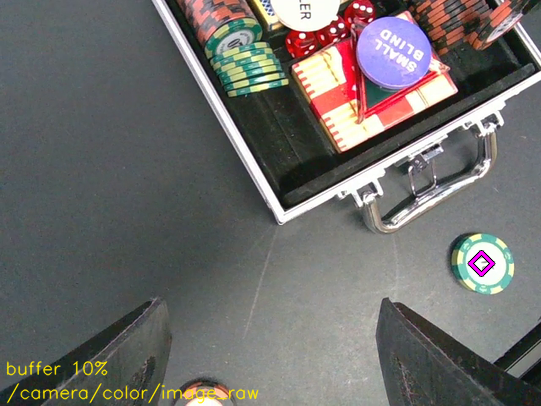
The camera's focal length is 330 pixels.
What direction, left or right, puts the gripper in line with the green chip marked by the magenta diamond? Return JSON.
{"estimate": "right"}
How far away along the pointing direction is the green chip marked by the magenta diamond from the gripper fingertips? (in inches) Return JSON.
{"estimate_in": 4.3}
